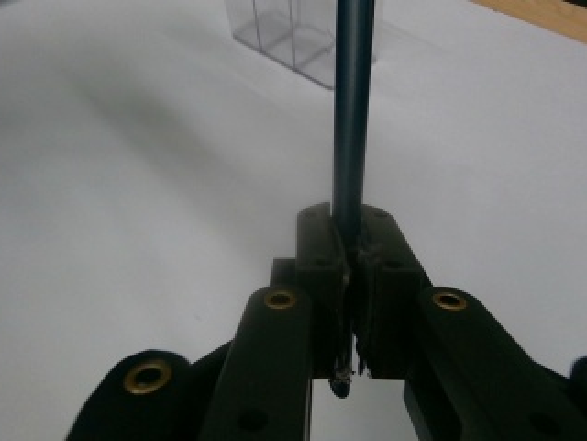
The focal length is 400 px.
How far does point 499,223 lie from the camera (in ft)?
0.769

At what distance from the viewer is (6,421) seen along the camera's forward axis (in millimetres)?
194

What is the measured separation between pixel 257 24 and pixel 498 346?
12.73 inches

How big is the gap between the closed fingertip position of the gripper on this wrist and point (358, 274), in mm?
30

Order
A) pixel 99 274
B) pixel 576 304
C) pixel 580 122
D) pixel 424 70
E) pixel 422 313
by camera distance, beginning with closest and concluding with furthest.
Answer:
pixel 422 313 < pixel 576 304 < pixel 99 274 < pixel 580 122 < pixel 424 70

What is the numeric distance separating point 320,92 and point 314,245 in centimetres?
25.4

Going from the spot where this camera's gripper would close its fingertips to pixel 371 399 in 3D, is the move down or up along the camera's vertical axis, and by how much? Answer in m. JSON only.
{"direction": "down", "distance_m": 0.078}

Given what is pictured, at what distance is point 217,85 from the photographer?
0.325 metres

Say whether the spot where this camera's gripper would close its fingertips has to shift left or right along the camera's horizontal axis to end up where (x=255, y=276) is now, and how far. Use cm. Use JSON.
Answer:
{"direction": "left", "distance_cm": 3.2}

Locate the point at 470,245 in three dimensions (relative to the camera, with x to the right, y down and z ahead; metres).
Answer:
(0.102, 0.014, 0.228)

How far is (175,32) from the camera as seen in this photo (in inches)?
14.75

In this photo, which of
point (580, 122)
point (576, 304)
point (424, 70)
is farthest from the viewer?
point (424, 70)

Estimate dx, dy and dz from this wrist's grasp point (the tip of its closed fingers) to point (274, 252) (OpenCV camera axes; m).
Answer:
(-0.022, 0.012, 0.122)

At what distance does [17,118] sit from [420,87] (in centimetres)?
32.1

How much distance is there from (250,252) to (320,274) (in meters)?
0.163

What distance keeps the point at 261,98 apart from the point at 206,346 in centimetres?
19.4

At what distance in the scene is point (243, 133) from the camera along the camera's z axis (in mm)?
293

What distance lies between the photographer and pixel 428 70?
319 mm

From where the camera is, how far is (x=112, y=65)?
0.352 metres

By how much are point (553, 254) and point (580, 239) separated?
0.067 ft

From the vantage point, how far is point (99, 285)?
23.1 cm

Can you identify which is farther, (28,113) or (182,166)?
(28,113)

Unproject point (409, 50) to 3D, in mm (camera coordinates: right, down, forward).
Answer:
(99, -144, 335)

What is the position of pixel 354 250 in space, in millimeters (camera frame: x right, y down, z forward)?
(13, 7, 86)

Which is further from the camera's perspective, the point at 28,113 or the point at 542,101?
the point at 28,113

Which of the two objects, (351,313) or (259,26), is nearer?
(351,313)

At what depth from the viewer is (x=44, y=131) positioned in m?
0.309
